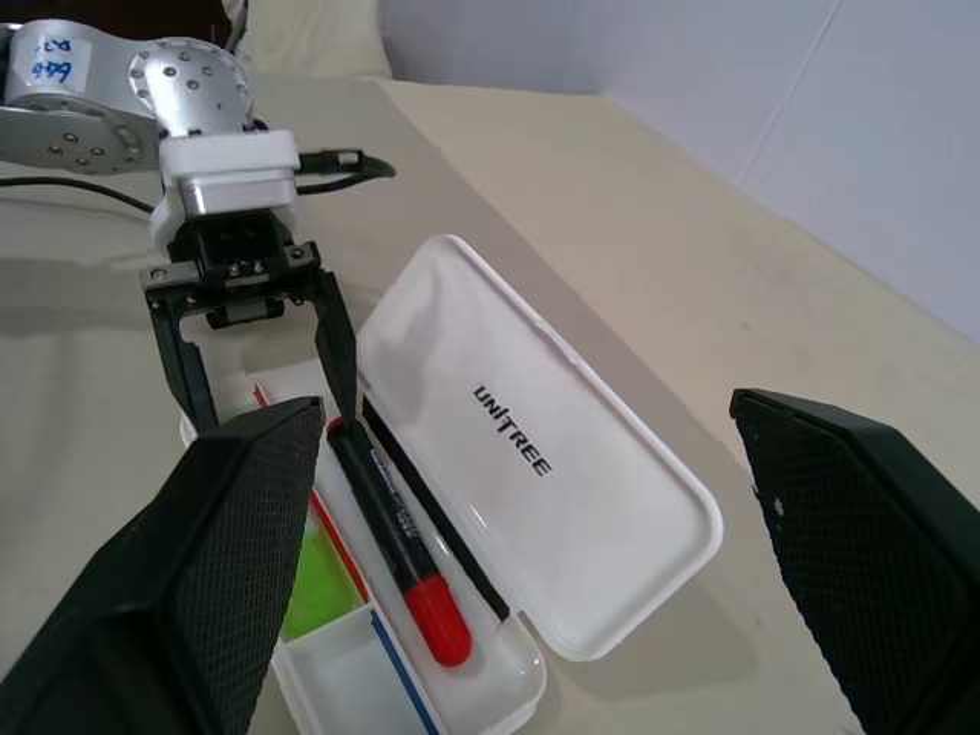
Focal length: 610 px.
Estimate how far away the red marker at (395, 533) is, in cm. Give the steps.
Physical size ~ 12.3 cm
Edge pixels: (338, 418), (460, 661)
Size in the image = sqrt((460 - 338)**2 + (661 - 418)**2) = 272 px
Distance = focal length * physical size / size in the image = 610 * 12.3 / 272 = 27.6 cm
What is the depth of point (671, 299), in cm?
49.1
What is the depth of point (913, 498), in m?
0.063
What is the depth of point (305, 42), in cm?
101.4
